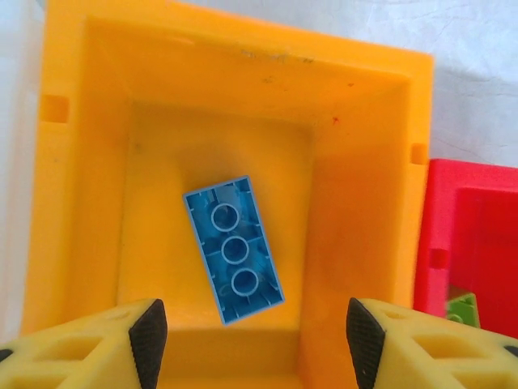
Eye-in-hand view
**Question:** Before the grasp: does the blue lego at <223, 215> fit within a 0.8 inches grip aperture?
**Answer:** no

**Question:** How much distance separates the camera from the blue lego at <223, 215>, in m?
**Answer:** It's about 0.148 meters away.

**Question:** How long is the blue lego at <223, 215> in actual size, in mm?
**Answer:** I make the blue lego at <223, 215> about 63 millimeters.

